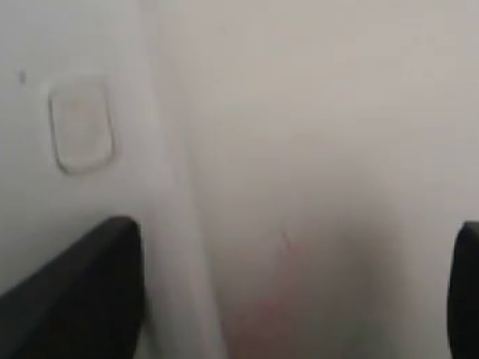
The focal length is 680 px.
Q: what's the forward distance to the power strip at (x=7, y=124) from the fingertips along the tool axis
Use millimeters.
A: About 25 millimeters.
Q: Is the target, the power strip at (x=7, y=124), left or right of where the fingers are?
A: Left.
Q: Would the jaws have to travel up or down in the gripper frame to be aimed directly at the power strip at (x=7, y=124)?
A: Up.
